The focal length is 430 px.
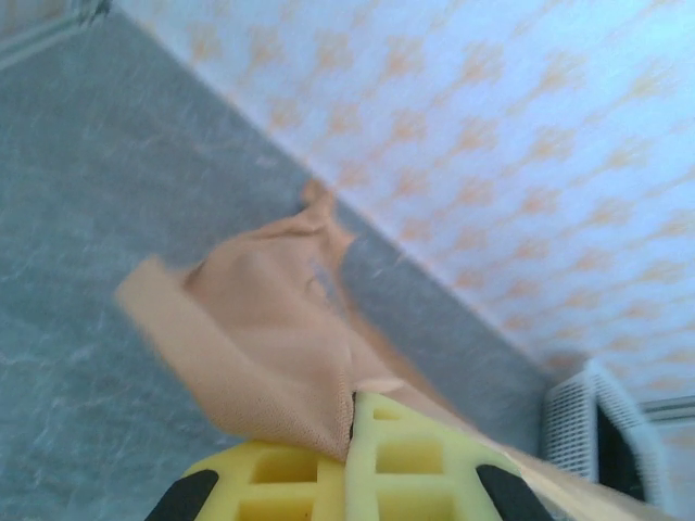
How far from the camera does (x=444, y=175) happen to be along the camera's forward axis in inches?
24.99

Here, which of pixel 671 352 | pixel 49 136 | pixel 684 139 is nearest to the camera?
pixel 49 136

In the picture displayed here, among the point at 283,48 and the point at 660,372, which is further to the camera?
the point at 660,372

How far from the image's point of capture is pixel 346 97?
0.59 meters

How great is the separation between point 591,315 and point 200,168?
0.69 m

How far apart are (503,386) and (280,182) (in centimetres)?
52.7

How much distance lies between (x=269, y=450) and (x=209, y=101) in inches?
24.51

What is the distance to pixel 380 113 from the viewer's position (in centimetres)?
59.5

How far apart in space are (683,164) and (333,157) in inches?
18.16

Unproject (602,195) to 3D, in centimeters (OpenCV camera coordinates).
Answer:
(35.9, -9.1, 58.5)

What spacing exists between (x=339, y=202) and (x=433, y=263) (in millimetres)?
207

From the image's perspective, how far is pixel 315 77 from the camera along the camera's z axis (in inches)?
23.00

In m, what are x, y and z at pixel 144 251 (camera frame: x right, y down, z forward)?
(-0.214, -0.011, 0.461)

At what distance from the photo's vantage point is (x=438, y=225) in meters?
0.70

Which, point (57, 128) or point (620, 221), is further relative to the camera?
point (620, 221)

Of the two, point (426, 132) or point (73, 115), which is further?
point (426, 132)

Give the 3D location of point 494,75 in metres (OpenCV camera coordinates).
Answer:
(0.186, -0.227, 0.518)

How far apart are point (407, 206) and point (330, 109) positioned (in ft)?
0.64

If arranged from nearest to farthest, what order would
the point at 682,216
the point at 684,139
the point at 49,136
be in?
the point at 49,136
the point at 684,139
the point at 682,216

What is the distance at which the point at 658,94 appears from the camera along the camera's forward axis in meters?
0.48

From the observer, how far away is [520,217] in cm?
64.8

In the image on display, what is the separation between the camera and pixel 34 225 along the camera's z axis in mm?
404

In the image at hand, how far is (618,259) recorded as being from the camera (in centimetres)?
65.0
